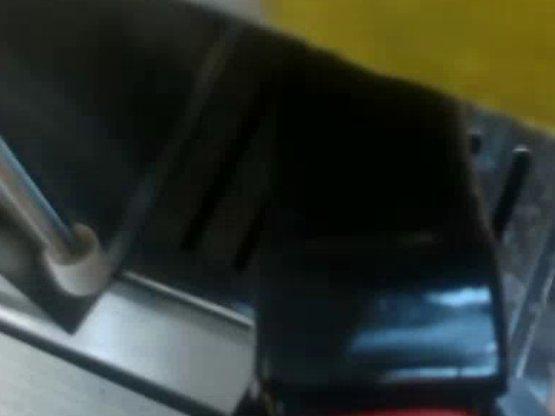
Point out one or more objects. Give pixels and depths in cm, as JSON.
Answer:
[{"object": "handle", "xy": [373, 251], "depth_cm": 9.1}]

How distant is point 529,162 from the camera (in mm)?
250

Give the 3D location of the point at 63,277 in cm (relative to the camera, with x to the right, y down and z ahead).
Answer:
(-5.1, 1.7, 21.3)

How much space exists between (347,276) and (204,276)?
15.8cm

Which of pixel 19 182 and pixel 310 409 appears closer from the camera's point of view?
pixel 310 409

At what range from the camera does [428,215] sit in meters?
0.093

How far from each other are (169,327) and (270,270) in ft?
0.515

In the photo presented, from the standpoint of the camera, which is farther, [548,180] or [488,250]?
[548,180]

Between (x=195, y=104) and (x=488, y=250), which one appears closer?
(x=488, y=250)

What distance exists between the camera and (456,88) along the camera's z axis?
63 mm

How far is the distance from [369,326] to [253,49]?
0.197 metres

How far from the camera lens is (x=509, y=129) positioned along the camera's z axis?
0.255 meters

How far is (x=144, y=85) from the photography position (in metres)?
0.241

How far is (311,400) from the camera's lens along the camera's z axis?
0.086 metres

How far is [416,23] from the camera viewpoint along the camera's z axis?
0.060 m

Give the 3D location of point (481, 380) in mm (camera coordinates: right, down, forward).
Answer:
(21, 17, 86)

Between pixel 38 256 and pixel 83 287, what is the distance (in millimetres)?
13

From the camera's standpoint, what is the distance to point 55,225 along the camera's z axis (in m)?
0.195
